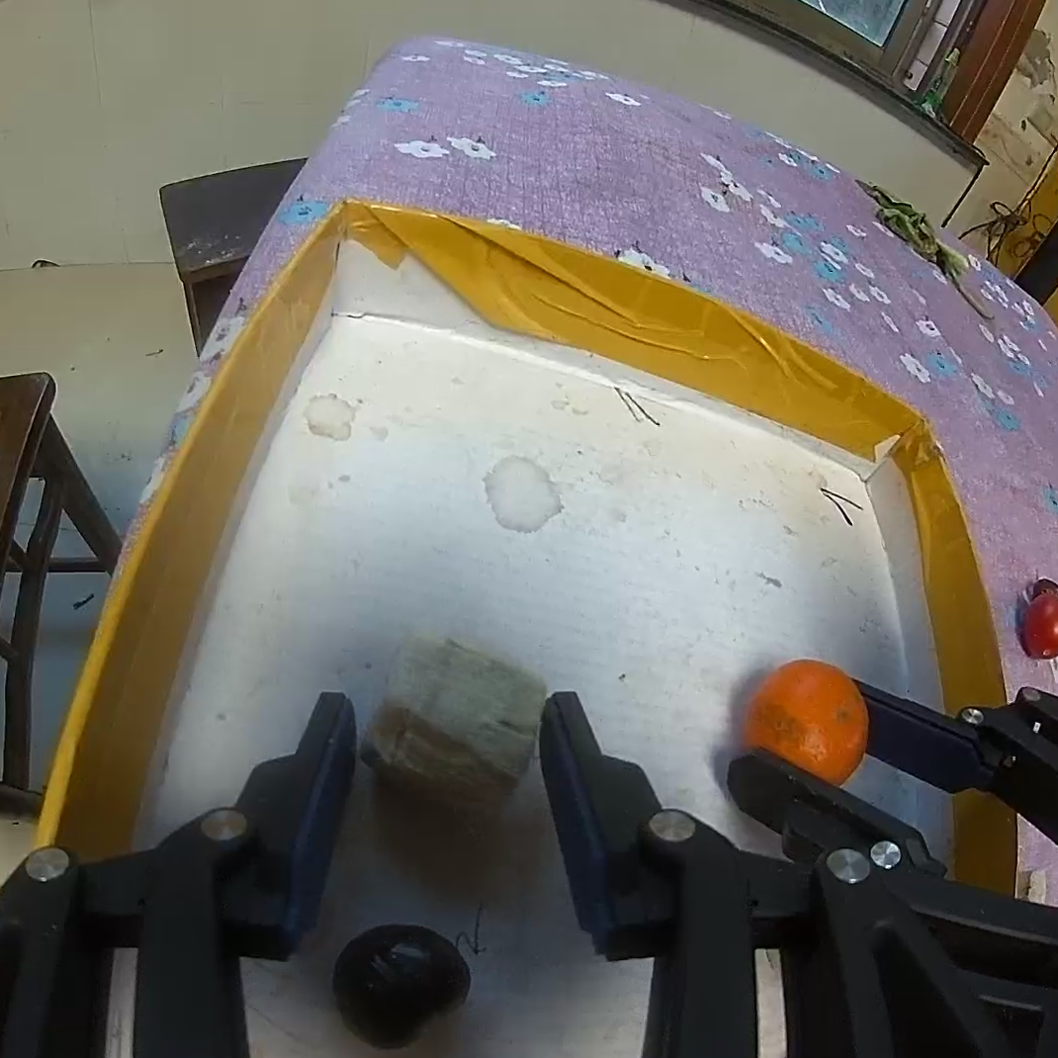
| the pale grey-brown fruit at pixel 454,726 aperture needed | 1.1 inches. |
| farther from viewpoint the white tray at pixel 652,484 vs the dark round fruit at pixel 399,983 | The white tray. |
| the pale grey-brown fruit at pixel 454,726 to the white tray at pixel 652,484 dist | 4.3 inches. |
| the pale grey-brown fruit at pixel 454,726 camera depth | 4.0 inches. |
